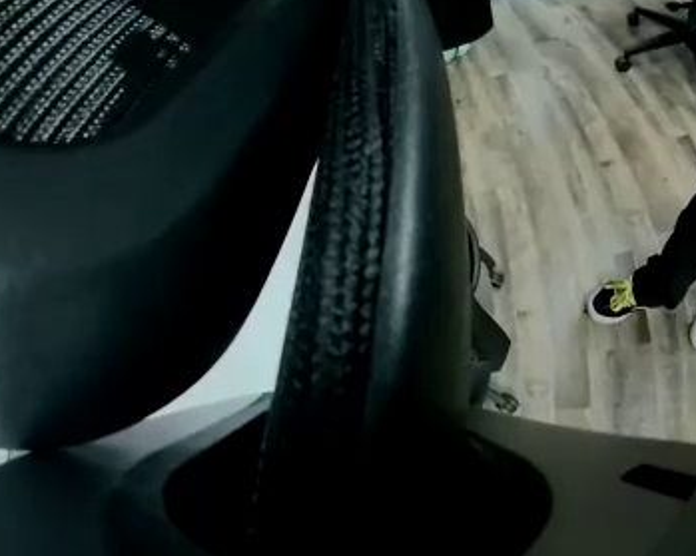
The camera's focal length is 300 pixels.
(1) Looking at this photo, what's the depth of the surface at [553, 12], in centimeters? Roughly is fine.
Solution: 113 cm.
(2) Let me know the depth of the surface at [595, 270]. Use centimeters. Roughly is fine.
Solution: 85 cm.
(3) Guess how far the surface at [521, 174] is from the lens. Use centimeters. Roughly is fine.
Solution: 106 cm.
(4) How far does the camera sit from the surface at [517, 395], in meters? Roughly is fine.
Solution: 0.88 m.
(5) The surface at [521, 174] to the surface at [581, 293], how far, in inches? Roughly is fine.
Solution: 20 in.
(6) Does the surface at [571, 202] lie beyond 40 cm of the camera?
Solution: Yes.
